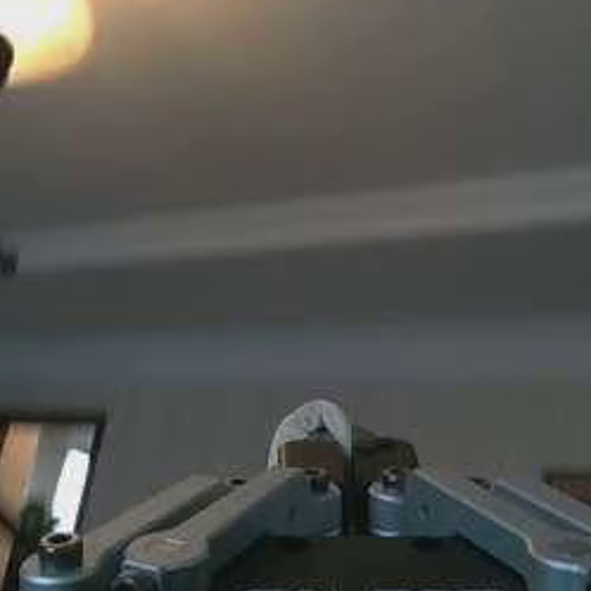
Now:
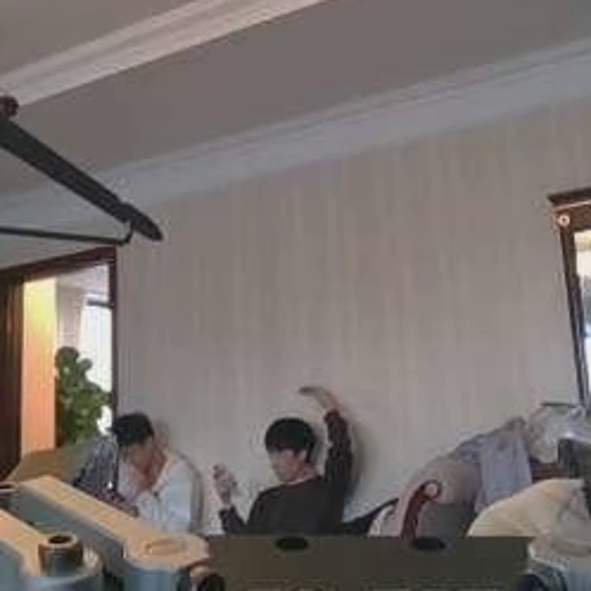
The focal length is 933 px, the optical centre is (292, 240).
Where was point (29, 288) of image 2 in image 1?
[12, 432]
